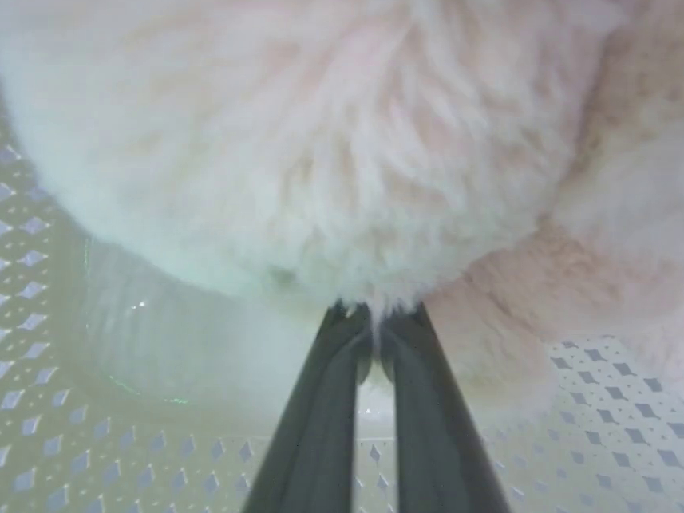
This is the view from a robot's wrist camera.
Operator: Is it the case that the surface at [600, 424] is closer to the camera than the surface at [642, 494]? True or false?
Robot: false
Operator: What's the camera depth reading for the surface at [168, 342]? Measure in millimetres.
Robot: 194 mm
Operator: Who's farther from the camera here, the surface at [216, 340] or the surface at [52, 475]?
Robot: the surface at [216, 340]
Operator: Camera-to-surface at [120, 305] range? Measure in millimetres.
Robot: 192 mm
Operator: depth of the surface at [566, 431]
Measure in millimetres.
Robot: 178 mm
